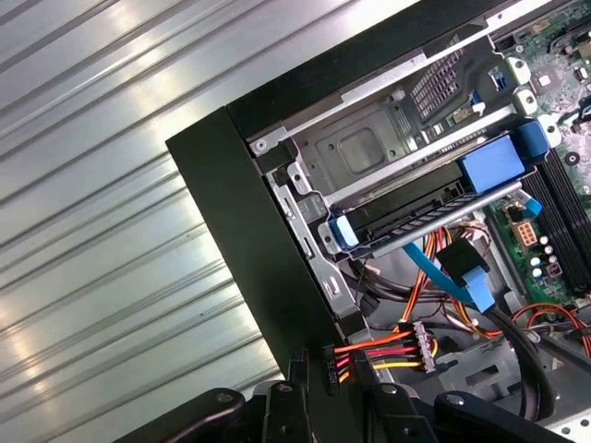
Input: How far are the black power connector at (330, 354) and the disk at (406, 206) from each other? A rough figure will do. Tell me briefly.
Output: Somewhere around 86 millimetres.
Input: What depth does the camera see the point at (323, 149) at? A rough figure will do. Tell me briefly.
Output: Roughly 344 millimetres from the viewpoint.
Input: How far is it from the point at (413, 46) over to the point at (31, 46)? A rough figure will do. Tell me briefly.
Output: That's roughly 384 millimetres.
Input: Which is closest to the camera between the point at (396, 233) and the point at (45, 16)? Tell me briefly.
Output: The point at (396, 233) is closer to the camera.
Input: depth from camera for the black power connector at (330, 354)
A rough figure will do. Tell me briefly.
Output: That's 179 millimetres.
Input: Which of these two is further from the camera: the disk at (406, 206), the point at (31, 46)? Tell me briefly.
Output: The point at (31, 46) lies farther out.
